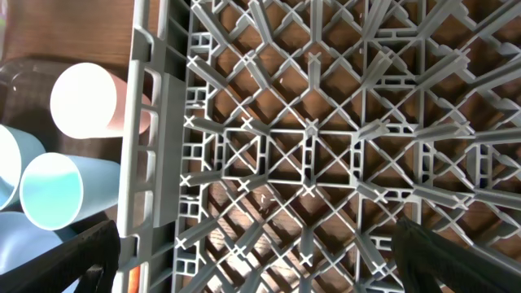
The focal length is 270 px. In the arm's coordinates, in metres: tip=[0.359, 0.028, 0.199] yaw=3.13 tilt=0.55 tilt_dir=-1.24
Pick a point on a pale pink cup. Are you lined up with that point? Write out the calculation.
Pale pink cup: pixel (89, 89)
Where the gripper would land: (294, 193)
Gap right in the image ≈ -0.198 m
Gap up in the image ≈ 0.103 m
Image right, in the arm's axes = (cos(yaw), sin(yaw)) = (cos(3.13), sin(3.13)) = (-1.000, 0.012)
Image up, in the arm's axes = (-sin(yaw), cos(yaw)) = (-0.012, -1.000)
Move = gap right · image right + gap up · image up = -0.198 · (-1.000, 0.012) + 0.103 · (-0.012, -1.000) = (0.197, -0.105) m
Target = tip + move = (0.359, 0.028) + (0.197, -0.105) = (0.556, -0.077) m
Distance to move = √(0.197² + (-0.105)²) = 0.223 m
Lined up (within 0.02 m)? 0.223 ≥ 0.02, so no
